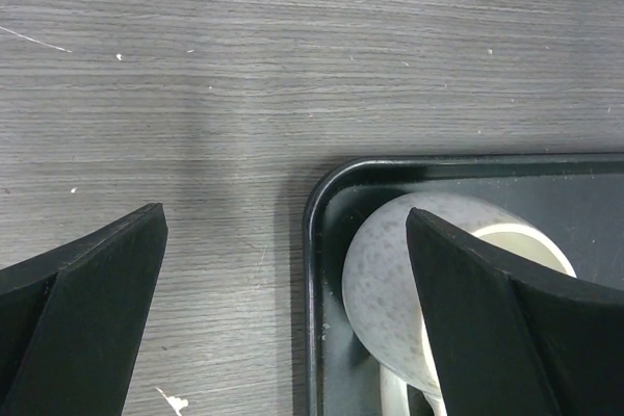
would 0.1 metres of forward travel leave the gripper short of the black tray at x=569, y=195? No
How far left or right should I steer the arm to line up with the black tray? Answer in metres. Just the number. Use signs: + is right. 0.191
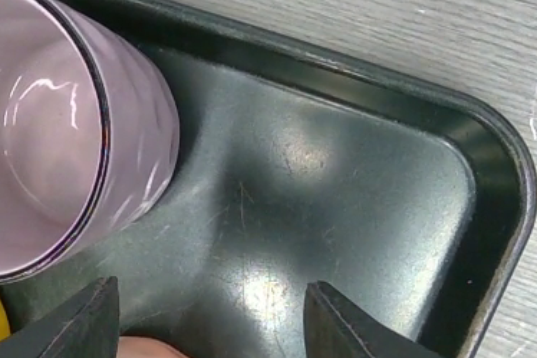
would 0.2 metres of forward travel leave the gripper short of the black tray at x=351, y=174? No
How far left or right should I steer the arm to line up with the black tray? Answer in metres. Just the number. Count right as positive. 0.054
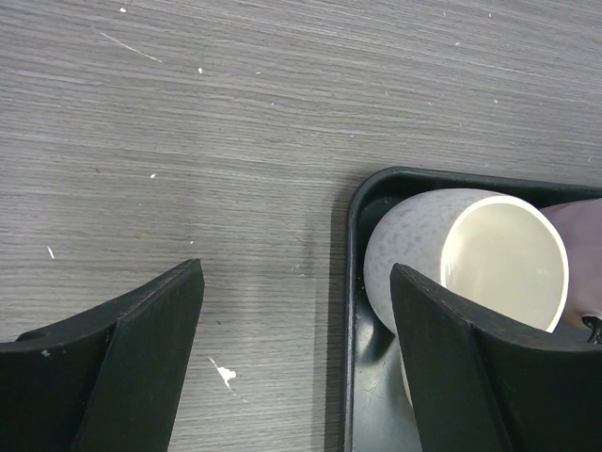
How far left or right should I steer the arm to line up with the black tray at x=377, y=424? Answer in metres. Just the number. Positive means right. 0.054
